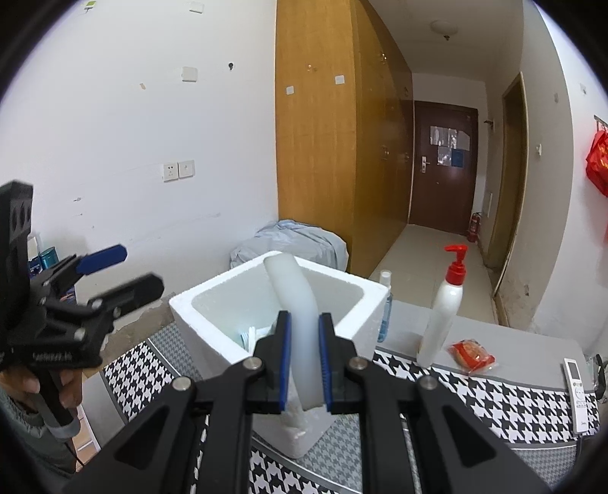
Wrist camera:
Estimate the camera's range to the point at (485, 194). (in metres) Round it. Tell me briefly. Looks like 2.5 meters.
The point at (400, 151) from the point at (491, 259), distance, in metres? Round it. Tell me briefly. Around 1.6 meters.
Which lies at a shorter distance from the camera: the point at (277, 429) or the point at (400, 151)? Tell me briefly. I'd say the point at (277, 429).
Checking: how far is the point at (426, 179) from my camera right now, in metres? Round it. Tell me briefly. It's roughly 3.1 meters from the lens.
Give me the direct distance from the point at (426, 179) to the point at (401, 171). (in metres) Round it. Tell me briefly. It comes to 1.0 meters.
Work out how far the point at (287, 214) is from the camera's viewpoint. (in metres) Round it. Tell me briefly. I'd say 1.7 meters.
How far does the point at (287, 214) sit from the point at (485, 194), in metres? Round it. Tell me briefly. 3.0 meters or so.
